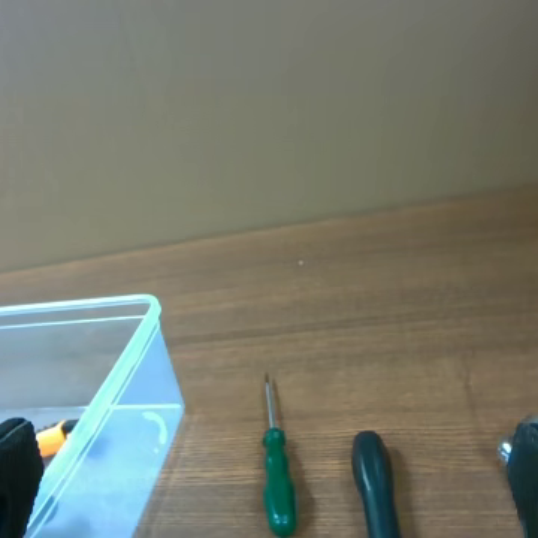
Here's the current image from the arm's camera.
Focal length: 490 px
**Question:** to point at the green screwdriver near (278, 486) how must the gripper move in left right and up down
Use mm. Format: JSON Count right and down as positive.
**Answer:** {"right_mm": 0, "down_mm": 163}

**Question:** Need depth of the black-handled screwdriver near (368, 455) from the camera. Use mm. Format: JSON
**Answer:** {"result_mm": 287}

**Question:** The black-handled screwdriver near (368, 455) sideways from the fingers: how far, in mm? Format: JSON Count right as positive.
**Answer:** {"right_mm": 53}

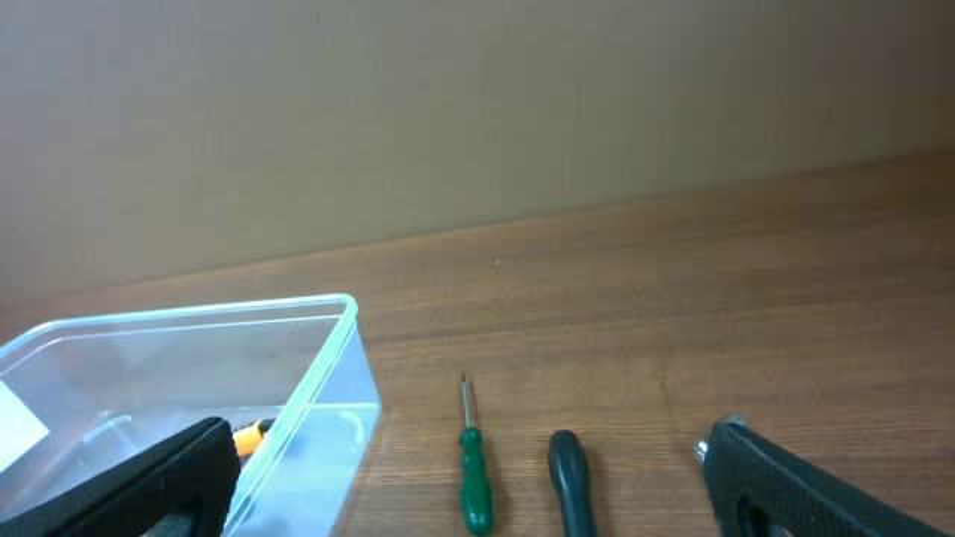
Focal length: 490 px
**Question:** to point at the green screwdriver near (475, 485) how must the gripper move in left right and up down
Use mm. Format: JSON Positive means right and down.
**Answer:** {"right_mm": 0, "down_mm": 163}

**Question:** Need depth of the green screwdriver near (475, 485) from the camera. Use mm. Format: JSON
**Answer:** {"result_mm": 283}

**Question:** The black-handled screwdriver near (564, 454) sideways from the fingers: how far, in mm? Format: JSON Positive means right.
**Answer:** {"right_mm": 53}

